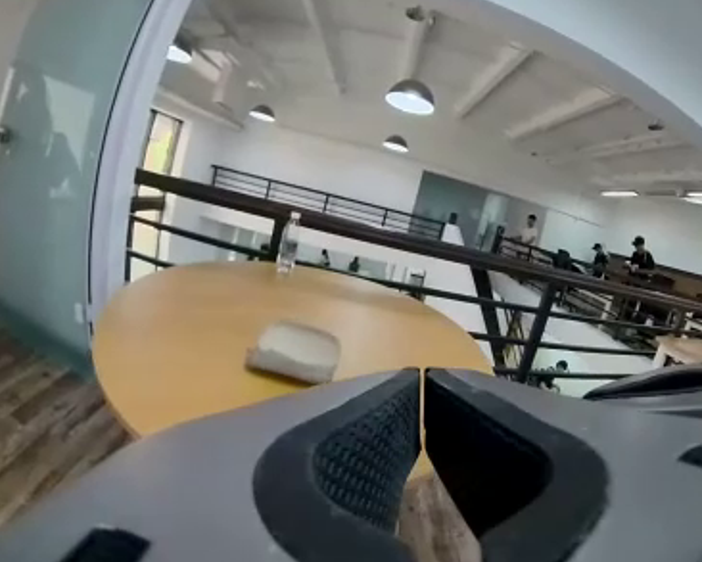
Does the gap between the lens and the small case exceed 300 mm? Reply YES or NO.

YES.

